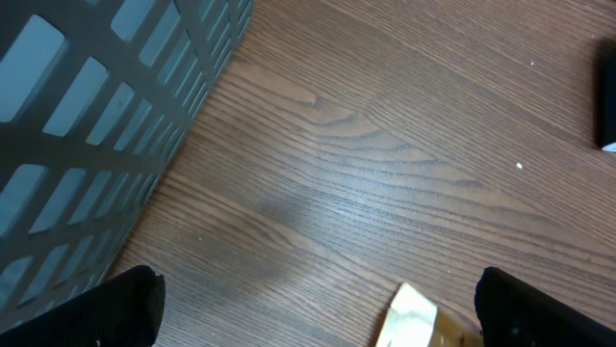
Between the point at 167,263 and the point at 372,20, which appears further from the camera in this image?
the point at 372,20

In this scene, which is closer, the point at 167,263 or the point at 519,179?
the point at 167,263

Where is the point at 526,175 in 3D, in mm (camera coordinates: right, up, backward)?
(224, -1, -320)

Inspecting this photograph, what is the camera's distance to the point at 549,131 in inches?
12.88

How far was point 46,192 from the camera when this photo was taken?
11.3 centimetres

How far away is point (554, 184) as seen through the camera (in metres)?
0.32

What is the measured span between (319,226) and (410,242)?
9.1 centimetres

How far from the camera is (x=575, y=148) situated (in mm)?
329

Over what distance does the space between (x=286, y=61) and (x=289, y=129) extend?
66mm

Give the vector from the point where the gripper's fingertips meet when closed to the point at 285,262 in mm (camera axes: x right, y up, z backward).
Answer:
(-21, -46, -191)

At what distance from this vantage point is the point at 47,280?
0.15 metres

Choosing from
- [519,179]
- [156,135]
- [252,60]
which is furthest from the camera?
[519,179]

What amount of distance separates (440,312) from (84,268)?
29.8cm

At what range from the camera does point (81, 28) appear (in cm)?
8.6

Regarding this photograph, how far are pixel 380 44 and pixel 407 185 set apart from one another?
0.14 m

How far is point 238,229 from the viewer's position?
0.929 feet

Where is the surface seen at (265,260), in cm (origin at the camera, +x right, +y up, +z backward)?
(-4.0, -7.8, -28.4)

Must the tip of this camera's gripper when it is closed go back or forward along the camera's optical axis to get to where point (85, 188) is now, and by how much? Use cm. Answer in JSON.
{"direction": "forward", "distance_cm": 4.5}

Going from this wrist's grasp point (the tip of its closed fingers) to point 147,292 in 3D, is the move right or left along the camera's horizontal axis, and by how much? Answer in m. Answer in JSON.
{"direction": "left", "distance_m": 0.046}

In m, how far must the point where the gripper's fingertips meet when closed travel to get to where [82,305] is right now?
0.06

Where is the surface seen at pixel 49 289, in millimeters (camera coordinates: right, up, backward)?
(-135, -59, -160)

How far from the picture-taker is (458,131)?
1.033 ft

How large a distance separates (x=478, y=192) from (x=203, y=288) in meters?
0.28

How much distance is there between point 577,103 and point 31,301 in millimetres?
482

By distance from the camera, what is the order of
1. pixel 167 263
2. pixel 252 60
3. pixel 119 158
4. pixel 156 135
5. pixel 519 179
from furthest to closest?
pixel 519 179
pixel 252 60
pixel 167 263
pixel 156 135
pixel 119 158

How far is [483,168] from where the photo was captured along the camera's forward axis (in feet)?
1.03
